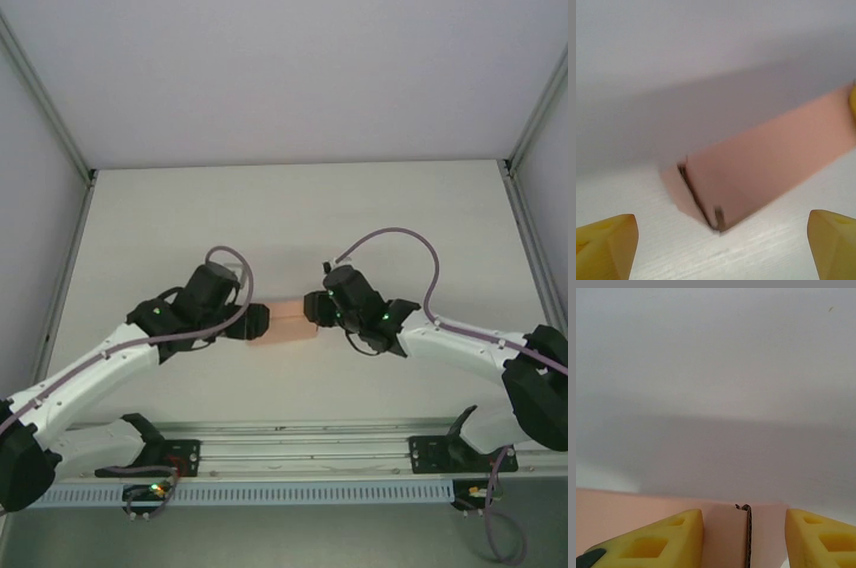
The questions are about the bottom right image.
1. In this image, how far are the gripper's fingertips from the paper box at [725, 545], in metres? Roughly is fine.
I'd put it at 0.01 metres.
